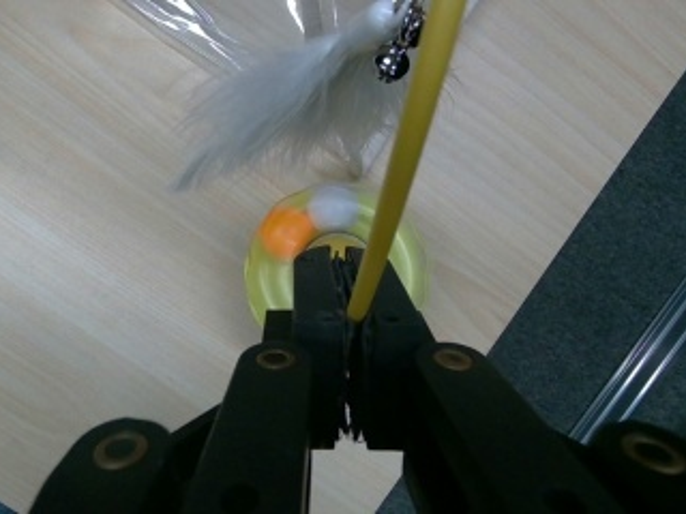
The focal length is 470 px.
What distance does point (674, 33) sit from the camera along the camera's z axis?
0.297 metres

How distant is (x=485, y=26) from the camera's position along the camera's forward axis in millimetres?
278

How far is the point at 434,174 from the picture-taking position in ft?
0.906

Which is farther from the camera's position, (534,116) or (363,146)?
(534,116)

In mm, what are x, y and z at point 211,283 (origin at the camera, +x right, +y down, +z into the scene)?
(-75, 15, 257)

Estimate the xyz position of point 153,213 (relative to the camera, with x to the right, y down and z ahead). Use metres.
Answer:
(-0.106, -0.025, 0.250)

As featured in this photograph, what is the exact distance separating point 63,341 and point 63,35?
0.553 ft

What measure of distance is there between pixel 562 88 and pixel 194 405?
0.284m

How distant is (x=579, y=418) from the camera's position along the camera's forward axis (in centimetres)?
103.2

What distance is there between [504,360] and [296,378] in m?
1.015

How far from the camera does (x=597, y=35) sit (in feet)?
0.948

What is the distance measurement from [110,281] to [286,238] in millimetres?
112

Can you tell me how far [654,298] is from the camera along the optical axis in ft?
3.436

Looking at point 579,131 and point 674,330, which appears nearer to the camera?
point 579,131

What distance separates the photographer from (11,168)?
237 millimetres

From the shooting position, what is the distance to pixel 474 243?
0.282 metres

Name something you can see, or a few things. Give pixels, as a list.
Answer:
- thin yellow wand (406, 150)

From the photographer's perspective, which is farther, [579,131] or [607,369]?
[607,369]
